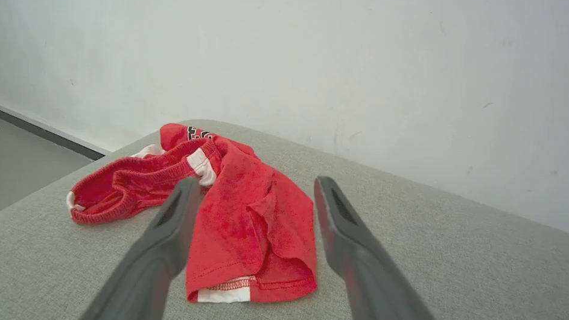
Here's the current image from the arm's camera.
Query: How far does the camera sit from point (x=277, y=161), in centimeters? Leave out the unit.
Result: 42.1
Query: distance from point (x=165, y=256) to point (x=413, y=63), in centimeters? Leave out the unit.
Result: 57.7
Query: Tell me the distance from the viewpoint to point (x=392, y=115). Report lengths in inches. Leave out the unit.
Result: 23.8
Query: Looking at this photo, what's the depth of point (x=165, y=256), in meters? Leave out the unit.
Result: 0.074
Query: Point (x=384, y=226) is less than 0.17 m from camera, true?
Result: no
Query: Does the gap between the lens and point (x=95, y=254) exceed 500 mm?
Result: no
